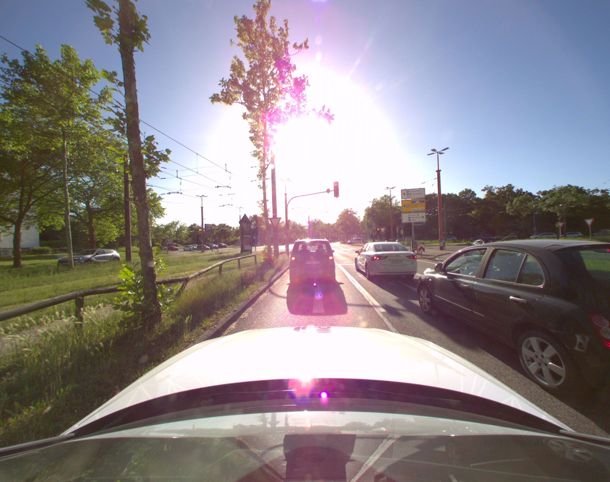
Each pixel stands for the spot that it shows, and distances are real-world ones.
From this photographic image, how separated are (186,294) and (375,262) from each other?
608 cm

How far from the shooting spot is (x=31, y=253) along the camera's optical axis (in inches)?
1368

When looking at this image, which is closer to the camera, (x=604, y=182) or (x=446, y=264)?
(x=446, y=264)

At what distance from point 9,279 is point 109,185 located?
51.3 feet

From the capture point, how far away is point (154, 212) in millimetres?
28444

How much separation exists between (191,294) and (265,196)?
8.35 meters

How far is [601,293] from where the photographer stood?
210 centimetres

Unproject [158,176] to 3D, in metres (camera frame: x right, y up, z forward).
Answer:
(-2.61, 1.08, 3.94)

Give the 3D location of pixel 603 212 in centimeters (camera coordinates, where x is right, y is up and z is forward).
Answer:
(6579, 606, 5096)

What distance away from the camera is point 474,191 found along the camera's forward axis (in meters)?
64.9

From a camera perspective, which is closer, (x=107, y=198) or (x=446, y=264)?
(x=446, y=264)

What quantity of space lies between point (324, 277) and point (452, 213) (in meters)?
63.9

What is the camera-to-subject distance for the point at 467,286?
347 centimetres

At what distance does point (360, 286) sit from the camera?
7588 mm

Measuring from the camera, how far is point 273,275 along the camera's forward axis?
9406mm

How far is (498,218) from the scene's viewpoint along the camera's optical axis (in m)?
57.2

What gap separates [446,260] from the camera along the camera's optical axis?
4224 mm

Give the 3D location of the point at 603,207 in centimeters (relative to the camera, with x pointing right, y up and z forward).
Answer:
(6575, 706, 5097)

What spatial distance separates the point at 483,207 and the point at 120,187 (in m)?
79.6

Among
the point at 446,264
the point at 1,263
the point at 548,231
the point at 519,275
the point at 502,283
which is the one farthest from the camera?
the point at 548,231

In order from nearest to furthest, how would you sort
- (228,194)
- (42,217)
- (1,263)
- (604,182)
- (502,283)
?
(502,283) → (228,194) → (1,263) → (42,217) → (604,182)

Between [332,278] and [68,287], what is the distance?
921cm
